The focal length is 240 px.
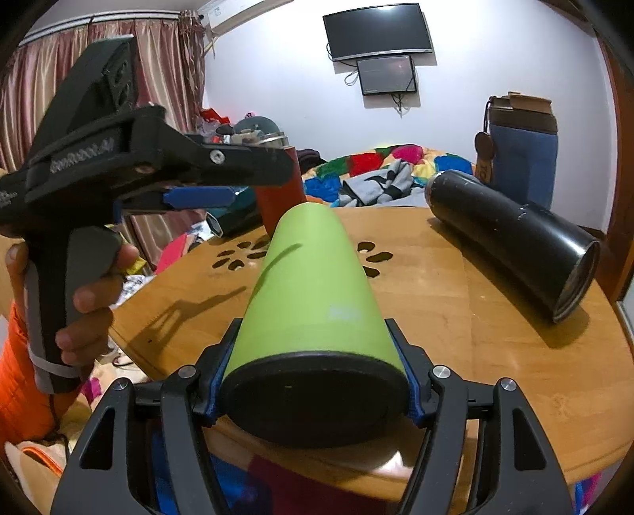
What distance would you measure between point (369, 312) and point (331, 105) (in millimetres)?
1998

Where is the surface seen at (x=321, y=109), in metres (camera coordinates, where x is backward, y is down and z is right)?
(-1.684, -1.231, 0.073)

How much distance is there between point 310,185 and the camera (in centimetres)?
87.6

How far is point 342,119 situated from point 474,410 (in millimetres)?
2005

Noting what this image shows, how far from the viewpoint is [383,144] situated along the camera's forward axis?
1.667 meters

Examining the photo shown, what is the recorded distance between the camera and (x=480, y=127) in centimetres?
124.4

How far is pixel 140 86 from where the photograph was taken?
1.199 metres

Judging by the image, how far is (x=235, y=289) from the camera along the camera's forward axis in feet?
0.721

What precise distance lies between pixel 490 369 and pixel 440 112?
187.2 cm

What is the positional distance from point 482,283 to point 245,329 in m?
0.175

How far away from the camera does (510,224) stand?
133 mm

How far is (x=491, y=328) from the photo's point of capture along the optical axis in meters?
0.121

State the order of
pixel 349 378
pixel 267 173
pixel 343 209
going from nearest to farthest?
pixel 349 378 → pixel 267 173 → pixel 343 209

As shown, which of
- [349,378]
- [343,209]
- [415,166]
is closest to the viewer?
[349,378]

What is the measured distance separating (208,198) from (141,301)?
15.9 centimetres

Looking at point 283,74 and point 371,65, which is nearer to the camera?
point 371,65

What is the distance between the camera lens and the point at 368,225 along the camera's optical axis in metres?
0.293

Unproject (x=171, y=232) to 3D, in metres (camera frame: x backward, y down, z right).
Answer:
(-1.714, -0.245, -1.119)

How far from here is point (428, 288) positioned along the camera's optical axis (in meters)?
0.167

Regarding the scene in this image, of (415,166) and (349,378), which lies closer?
(349,378)

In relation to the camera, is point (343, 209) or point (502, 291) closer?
point (502, 291)

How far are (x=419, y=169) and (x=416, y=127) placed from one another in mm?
1036

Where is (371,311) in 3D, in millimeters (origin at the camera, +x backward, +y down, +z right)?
(-92, 19, 23)
